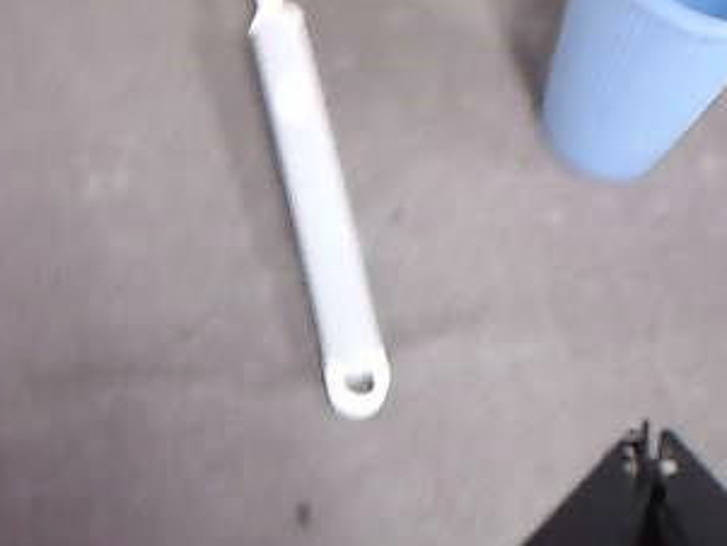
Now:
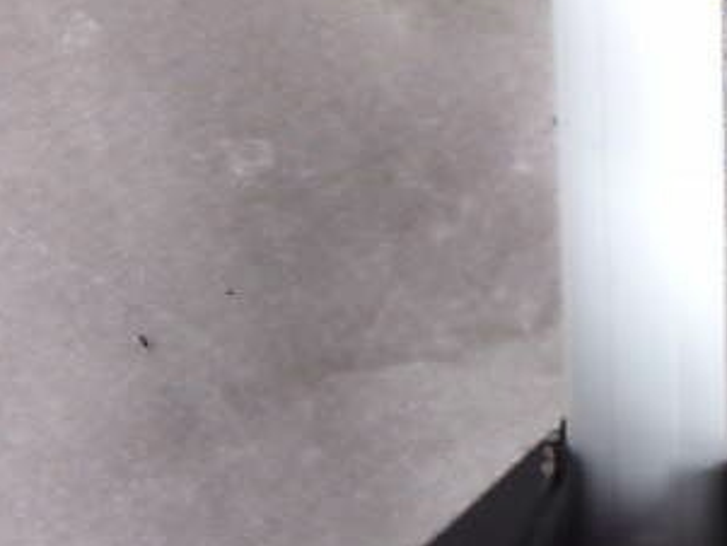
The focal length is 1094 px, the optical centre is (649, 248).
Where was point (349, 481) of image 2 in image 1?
[128, 477]
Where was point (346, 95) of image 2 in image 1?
[211, 152]
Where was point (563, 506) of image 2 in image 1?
on the gripper
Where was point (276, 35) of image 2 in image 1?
[158, 90]
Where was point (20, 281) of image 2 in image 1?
out of view
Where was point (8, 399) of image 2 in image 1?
out of view
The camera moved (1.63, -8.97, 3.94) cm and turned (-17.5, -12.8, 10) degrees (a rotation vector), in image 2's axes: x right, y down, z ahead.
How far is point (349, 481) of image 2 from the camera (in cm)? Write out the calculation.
Match in image 1: (128, 477)
Lens distortion: small
Without the rotation = (128, 477) rotated by (17.5, 12.8, -10) degrees = (427, 194)
Shift in y = 194 - 481 = -287 px
Pixels from centre = 194 - 248 = -54 px
Depth = (focal length × move down - pixels from centre × move ahead) / shift = (1094 × (-8.97) - (-54) × 3.94) / (-287) = (-9813.18 - (-212.76)) / (-287) = -9600.42 / (-287) = 33.5 cm
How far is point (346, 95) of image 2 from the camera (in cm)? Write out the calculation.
Match in image 1: (211, 152)
Lens distortion: small
Without the rotation = (211, 152) rotated by (17.5, 12.8, -10) degrees = (418, -127)
Shift in y = -127 - 95 = -222 px
Pixels from centre = -127 - 248 = -375 px
Depth = (focal length × move down - pixels from centre × move ahead) / shift = (1094 × (-8.97) - (-375) × 3.94) / (-222) = (-9813.18 - (-1477.5)) / (-222) = -8335.68 / (-222) = 37.5 cm
